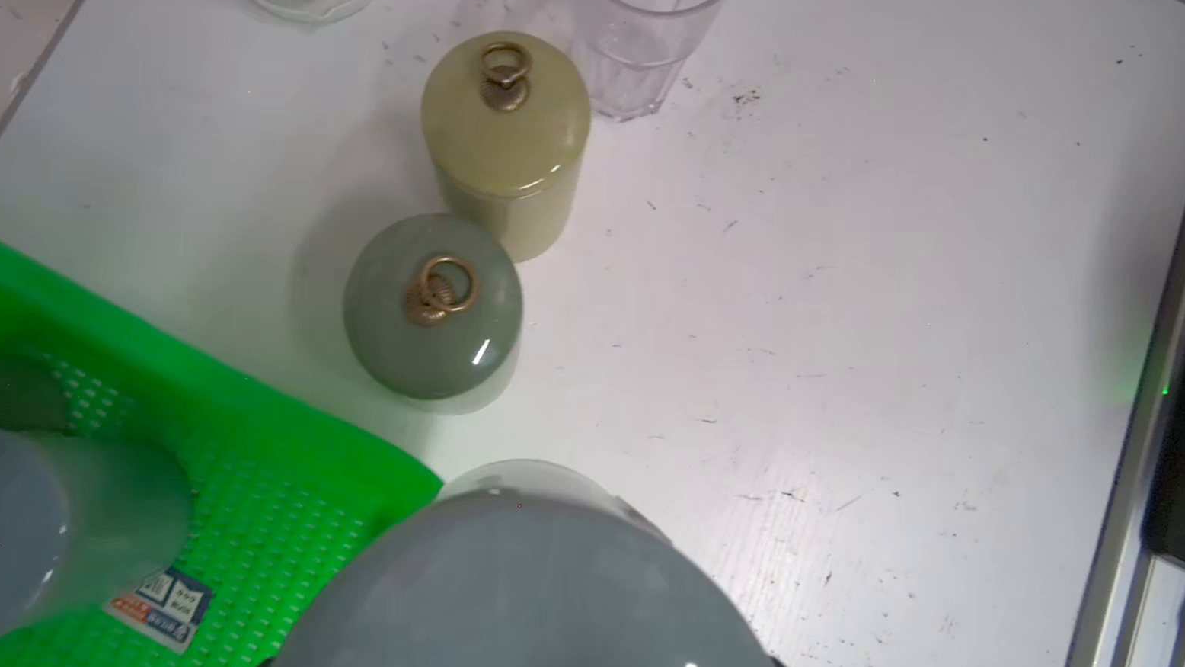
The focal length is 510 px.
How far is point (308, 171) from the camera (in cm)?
32.5
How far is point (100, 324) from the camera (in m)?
0.21
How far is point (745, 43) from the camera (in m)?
0.34
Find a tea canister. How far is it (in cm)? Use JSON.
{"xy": [506, 99], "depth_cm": 22.6}
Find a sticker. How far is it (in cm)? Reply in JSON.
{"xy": [165, 607], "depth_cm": 28.3}
